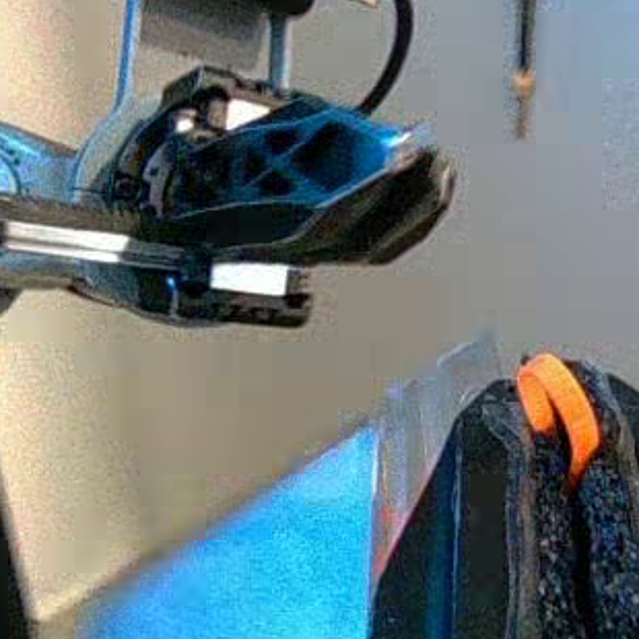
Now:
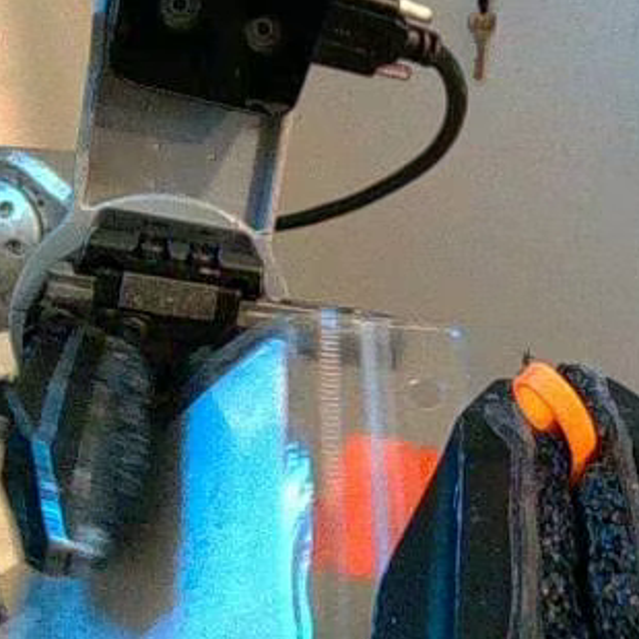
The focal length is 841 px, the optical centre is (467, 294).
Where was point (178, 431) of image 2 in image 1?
moved
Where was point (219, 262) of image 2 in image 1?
moved
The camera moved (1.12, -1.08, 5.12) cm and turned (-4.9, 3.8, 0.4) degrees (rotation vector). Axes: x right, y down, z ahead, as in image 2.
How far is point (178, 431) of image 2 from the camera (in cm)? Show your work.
Match in image 1: it moved, so can't triangulate
Estimated depth ~ 15.4 cm
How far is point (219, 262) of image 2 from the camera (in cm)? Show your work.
Match in image 1: it moved, so can't triangulate
Estimated depth ~ 17.0 cm
